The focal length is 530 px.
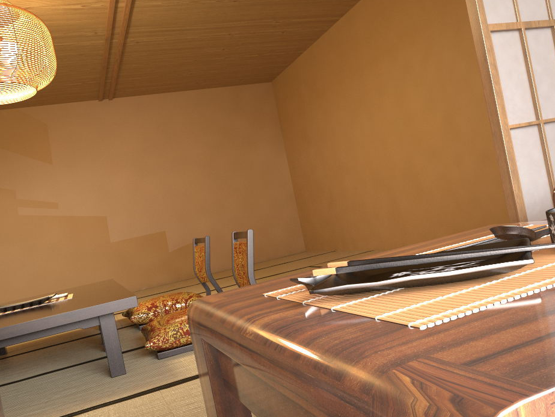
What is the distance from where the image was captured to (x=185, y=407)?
1838mm

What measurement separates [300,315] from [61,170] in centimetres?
682

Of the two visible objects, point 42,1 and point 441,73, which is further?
point 441,73

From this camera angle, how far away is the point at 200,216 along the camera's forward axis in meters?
7.23

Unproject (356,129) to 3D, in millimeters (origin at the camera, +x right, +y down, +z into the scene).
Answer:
(859, -858, 5772)

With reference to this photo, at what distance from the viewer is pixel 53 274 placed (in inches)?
258

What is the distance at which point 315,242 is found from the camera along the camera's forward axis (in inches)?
289

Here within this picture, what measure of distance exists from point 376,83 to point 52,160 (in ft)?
13.3

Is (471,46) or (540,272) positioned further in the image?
(471,46)

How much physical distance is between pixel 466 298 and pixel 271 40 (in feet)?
19.3

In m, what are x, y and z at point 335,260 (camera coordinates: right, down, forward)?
(0.61, 0.55, 5.62)

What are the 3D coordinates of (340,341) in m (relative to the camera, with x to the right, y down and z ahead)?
(0.04, 0.08, 0.33)

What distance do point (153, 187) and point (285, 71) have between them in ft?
7.72

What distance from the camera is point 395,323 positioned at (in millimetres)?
343

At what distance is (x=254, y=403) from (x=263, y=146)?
7.19m

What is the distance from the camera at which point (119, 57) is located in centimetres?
547

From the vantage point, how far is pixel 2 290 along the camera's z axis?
6341 mm

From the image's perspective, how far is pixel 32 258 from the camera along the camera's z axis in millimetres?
6482

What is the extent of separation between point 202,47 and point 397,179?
8.18 ft

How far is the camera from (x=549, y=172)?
1592mm

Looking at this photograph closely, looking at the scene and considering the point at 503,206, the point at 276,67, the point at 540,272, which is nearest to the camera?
the point at 540,272

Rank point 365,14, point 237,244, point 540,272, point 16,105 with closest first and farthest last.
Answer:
1. point 540,272
2. point 237,244
3. point 365,14
4. point 16,105

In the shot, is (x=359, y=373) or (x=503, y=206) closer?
(x=359, y=373)
